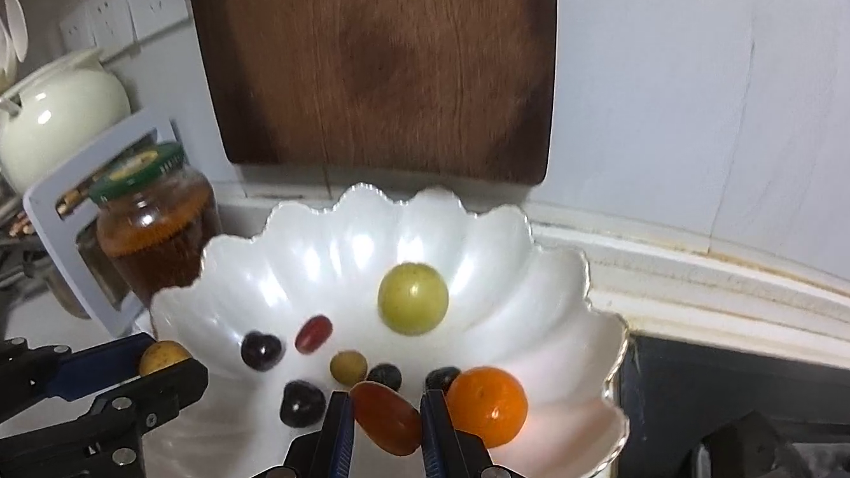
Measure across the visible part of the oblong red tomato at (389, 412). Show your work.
Real size ≈ 1.6 cm
Endpoints: (367, 436), (403, 399)
Size in the image = √((403 − 367)² + (436 − 399)²) = 52 px
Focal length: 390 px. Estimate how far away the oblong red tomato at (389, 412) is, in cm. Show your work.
Depth = focal length × real size / size in the image = 390 × 1.6 / 52 = 12.0 cm
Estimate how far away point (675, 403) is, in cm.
20.3
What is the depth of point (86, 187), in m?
0.25
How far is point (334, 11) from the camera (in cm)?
20.3
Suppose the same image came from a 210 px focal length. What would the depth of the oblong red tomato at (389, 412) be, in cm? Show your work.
Depth = focal length × real size / size in the image = 210 × 1.6 / 52 = 6.5 cm
